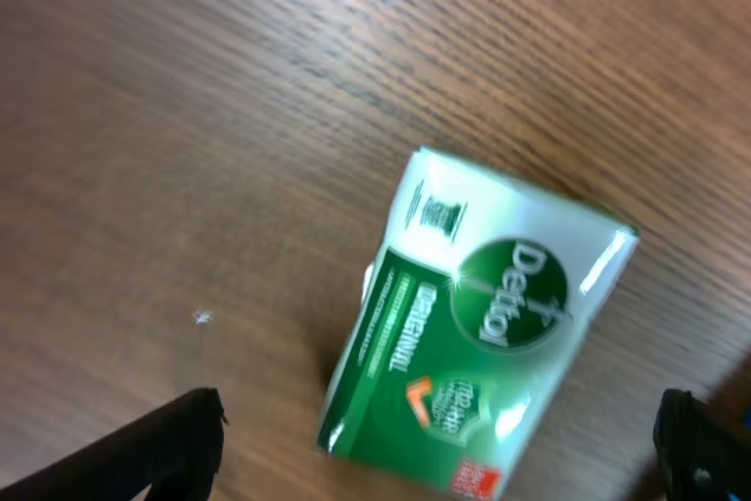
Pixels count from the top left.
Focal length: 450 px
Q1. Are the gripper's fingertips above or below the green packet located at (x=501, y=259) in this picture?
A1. Below.

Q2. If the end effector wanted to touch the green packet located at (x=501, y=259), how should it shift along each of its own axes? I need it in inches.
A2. 0.6 inches to the right, then 0.9 inches up, then 1.0 inches forward.

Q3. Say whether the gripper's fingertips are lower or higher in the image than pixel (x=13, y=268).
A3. Lower.

